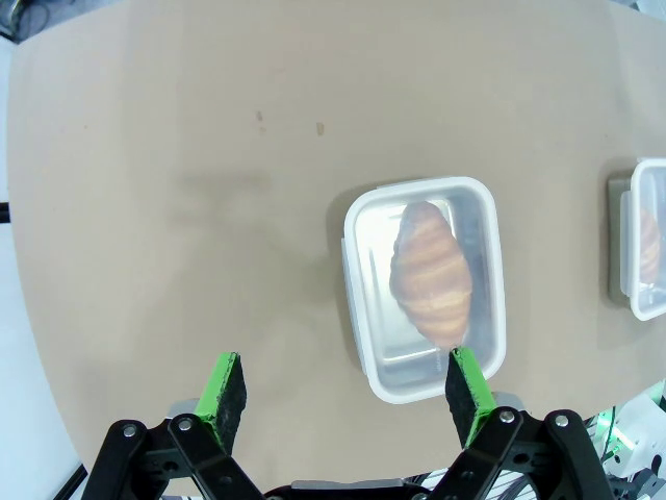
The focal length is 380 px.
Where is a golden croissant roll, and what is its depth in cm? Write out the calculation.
Pixel: (431, 278)
Endpoints: (431, 204), (431, 341)
Size in pixels = 341 - 204 = 137 px
True size ≈ 13.3 cm
Distance from the camera = focal length * true size / size in pixels = 380 * 13.3 / 137 = 36.9 cm
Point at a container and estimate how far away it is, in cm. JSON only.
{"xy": [637, 195], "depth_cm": 31.1}
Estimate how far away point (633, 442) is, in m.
0.502
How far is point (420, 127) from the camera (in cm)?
34.7
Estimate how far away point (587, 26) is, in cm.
34.1
